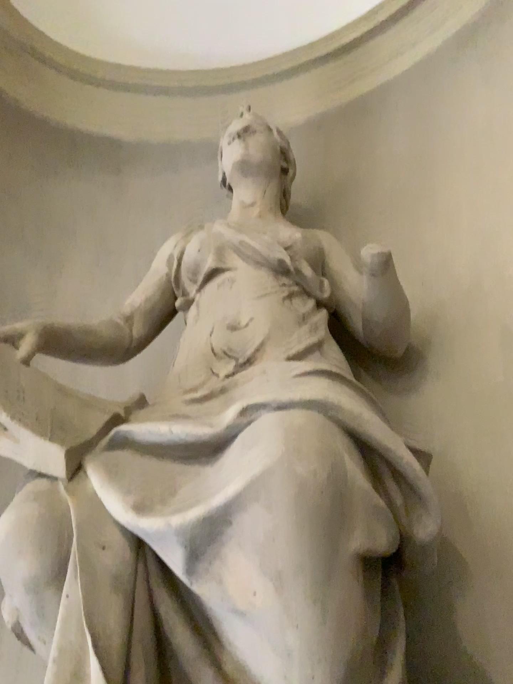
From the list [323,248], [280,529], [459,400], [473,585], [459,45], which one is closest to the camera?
[280,529]

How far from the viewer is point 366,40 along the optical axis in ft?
11.7

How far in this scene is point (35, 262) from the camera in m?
3.05

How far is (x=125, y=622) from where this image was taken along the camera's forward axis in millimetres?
1182

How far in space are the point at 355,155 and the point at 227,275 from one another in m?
1.46

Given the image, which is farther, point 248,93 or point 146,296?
point 248,93

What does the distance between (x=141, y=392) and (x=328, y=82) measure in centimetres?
236

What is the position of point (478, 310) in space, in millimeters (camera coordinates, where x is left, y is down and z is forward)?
(-913, -125, 2365)

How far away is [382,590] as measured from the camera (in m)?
1.43

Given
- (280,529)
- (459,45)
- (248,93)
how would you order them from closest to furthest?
(280,529), (459,45), (248,93)

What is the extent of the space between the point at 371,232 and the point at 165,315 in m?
1.18

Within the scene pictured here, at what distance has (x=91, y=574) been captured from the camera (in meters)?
1.20

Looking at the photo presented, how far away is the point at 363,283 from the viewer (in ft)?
6.90

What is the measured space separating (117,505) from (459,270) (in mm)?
1871

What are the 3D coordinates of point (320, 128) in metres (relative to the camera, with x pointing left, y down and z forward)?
(-0.38, -1.28, 3.46)

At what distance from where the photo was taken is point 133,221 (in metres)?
3.34

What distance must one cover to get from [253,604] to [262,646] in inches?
3.5

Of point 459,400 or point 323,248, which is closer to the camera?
point 459,400

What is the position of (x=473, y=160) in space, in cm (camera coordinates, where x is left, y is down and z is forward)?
(-101, -84, 267)

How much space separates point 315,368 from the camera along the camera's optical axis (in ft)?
5.24

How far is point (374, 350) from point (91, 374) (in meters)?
1.18

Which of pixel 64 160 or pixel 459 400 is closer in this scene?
pixel 459 400

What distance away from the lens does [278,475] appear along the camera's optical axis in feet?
3.54
